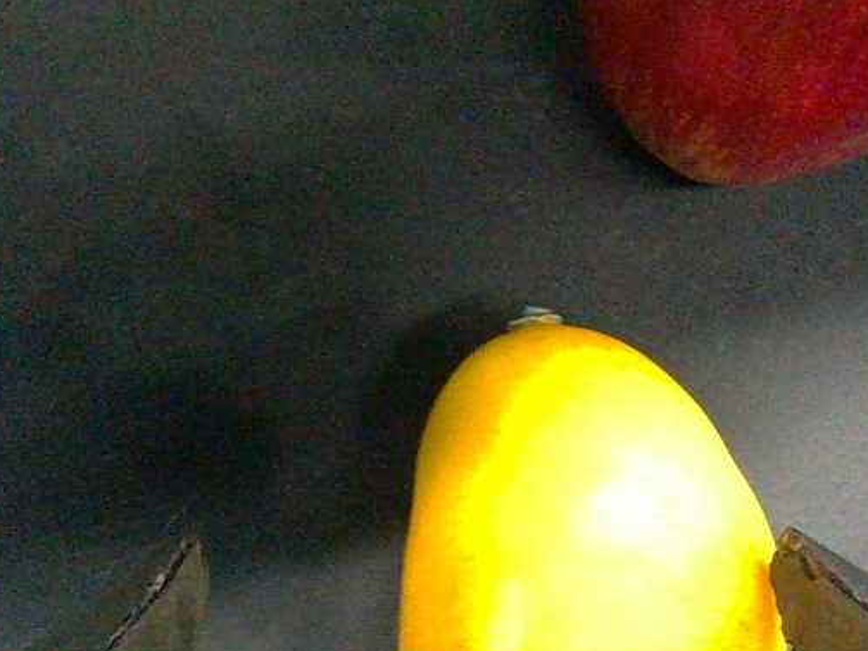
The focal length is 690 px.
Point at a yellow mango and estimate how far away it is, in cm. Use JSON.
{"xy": [591, 575], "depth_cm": 8.9}
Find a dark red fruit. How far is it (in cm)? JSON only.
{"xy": [763, 59], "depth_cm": 10.6}
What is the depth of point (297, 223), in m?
0.155
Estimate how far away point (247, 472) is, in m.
0.146
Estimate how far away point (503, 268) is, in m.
0.153
